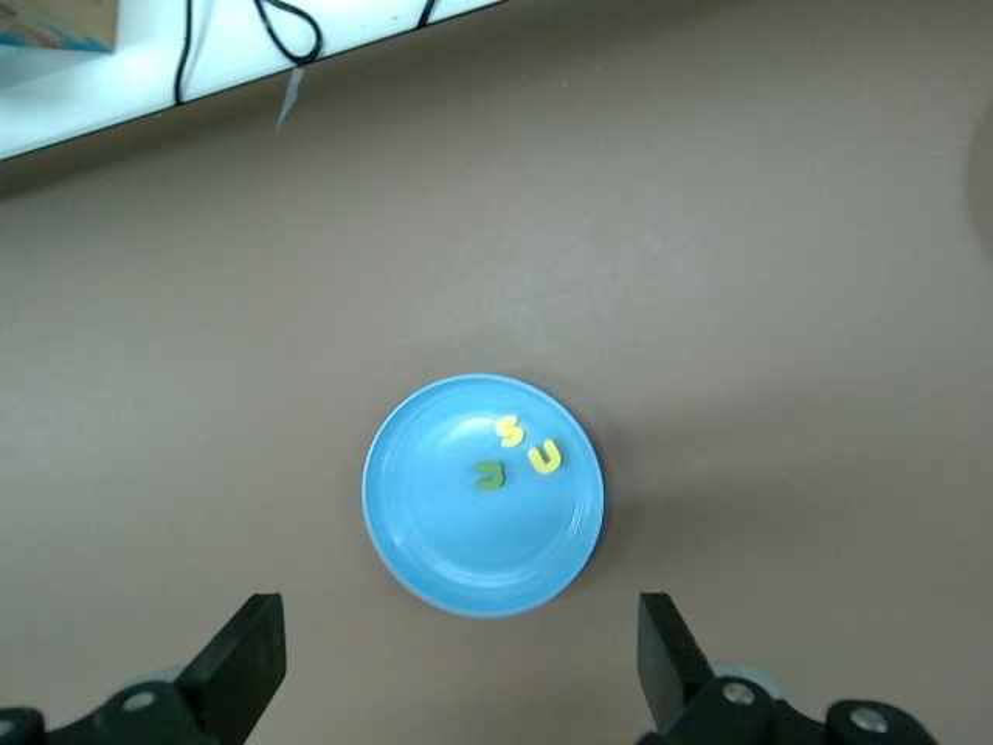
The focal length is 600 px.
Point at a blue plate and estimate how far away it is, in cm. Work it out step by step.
Location: (484, 480)
Opposite edges: (483, 374), (483, 615)
Span in pixels = 615 - 374 = 241 px
Physical span ~ 19.9 cm
Depth = focal length * physical span / span in pixels = 600 * 19.9 / 241 = 49.5 cm
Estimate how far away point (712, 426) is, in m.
0.48
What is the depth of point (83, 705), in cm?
58.3
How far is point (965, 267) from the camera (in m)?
0.44
